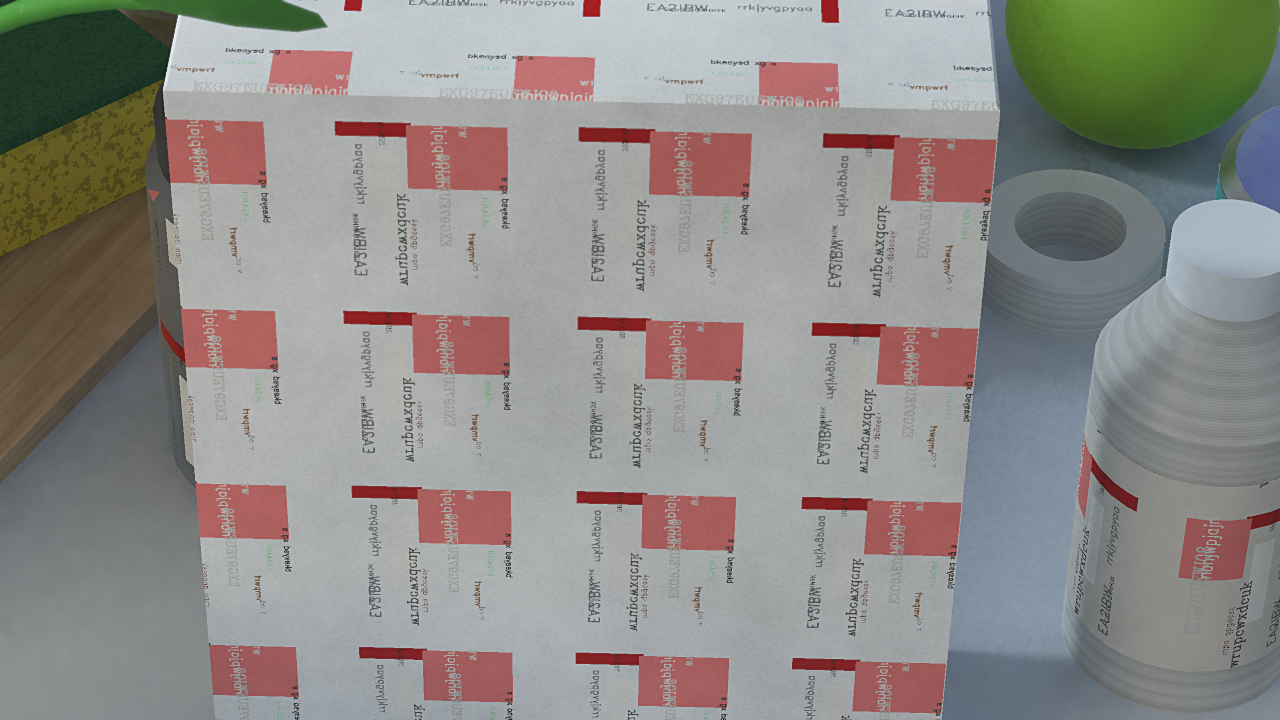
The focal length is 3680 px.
- Which one is closer up, point (108, 421) or point (952, 185)?
- point (952, 185)
- Please compute the straight-line distance between the bottle at (1185, 477) and point (1050, 421). In centimeters, please.
- 13.6 centimeters
- the camera and the bottle at (1185, 477) less than 150 centimeters apart? Answer yes or no.
- yes
